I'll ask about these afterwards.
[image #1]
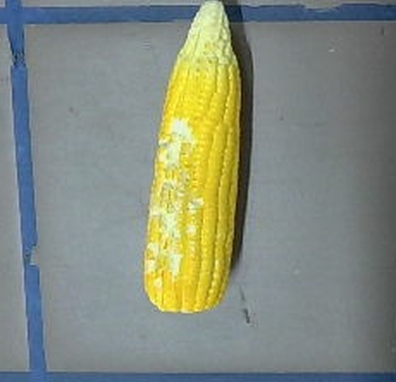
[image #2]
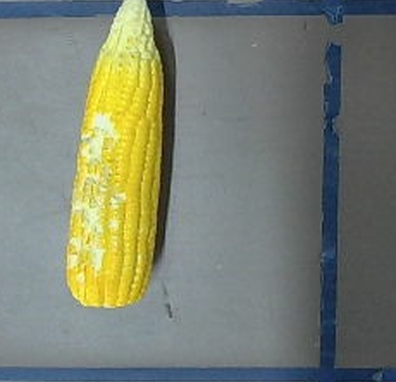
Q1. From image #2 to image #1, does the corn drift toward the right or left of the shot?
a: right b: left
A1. a

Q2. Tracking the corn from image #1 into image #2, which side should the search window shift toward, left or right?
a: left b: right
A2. a

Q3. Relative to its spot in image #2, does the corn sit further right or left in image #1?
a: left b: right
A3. b

